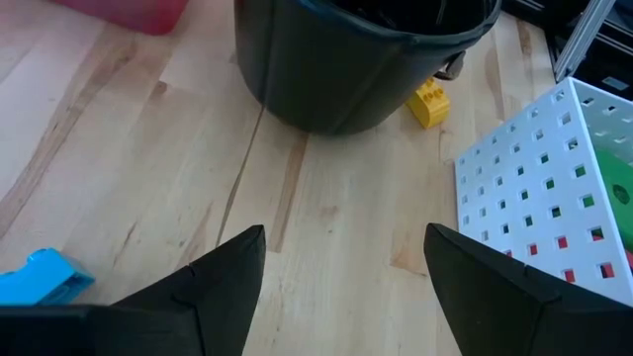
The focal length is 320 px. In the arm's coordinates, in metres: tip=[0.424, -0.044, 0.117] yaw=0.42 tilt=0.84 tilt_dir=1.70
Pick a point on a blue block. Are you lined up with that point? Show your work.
Blue block: at (46, 283)
Going straight down, the gripper lands at: (277, 285)
Offset right in the image: about -0.123 m
Offset up in the image: about -0.008 m
Image right, in the arm's axes = (cos(yaw), sin(yaw)) = (cos(0.42), sin(0.42)) = (0.913, 0.408)
Image up, in the arm's axes = (-sin(yaw), cos(yaw)) = (-0.408, 0.913)
Move = offset right * image right + offset up * image up = -0.123 * (0.913, 0.408) + (-0.008) * (-0.408, 0.913) = (-0.109, -0.057) m
New position = tip + move = (0.424, -0.044) + (-0.109, -0.057) = (0.315, -0.101) m
Distance to move = sqrt((-0.109)^2 + (-0.057)^2) = 0.123 m
Lined up (within 0.02 m)? 0.123 >= 0.02, so no
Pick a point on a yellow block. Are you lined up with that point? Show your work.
Yellow block: at (427, 103)
Going straight down, the gripper lands at: (277, 285)
Offset right in the image: about 0.137 m
Offset up in the image: about 0.175 m
Image right, in the arm's axes = (cos(yaw), sin(yaw)) = (cos(0.42), sin(0.42)) = (0.913, 0.408)
Image up, in the arm's axes = (-sin(yaw), cos(yaw)) = (-0.408, 0.913)
Move = offset right * image right + offset up * image up = 0.137 * (0.913, 0.408) + 0.175 * (-0.408, 0.913) = (0.054, 0.216) m
New position = tip + move = (0.424, -0.044) + (0.054, 0.216) = (0.478, 0.172) m
Distance to move = sqrt(0.054^2 + 0.216^2) = 0.223 m
Lined up (within 0.02 m)? 0.223 >= 0.02, so no
